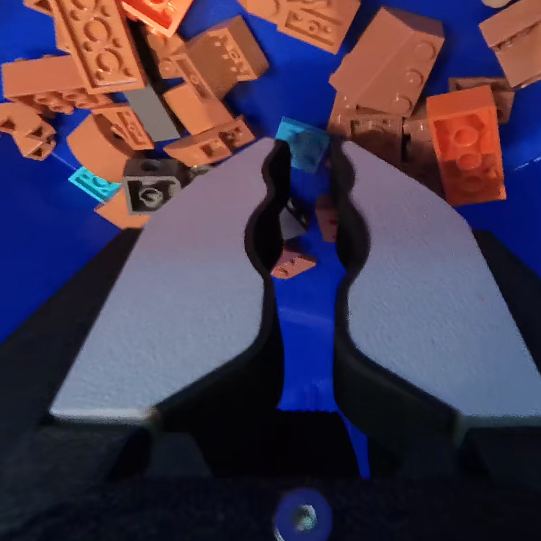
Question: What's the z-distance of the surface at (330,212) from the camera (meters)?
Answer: around 0.16 m

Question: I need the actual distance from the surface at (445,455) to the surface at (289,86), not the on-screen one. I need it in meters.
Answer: around 0.11 m

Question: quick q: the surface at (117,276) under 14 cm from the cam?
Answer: yes

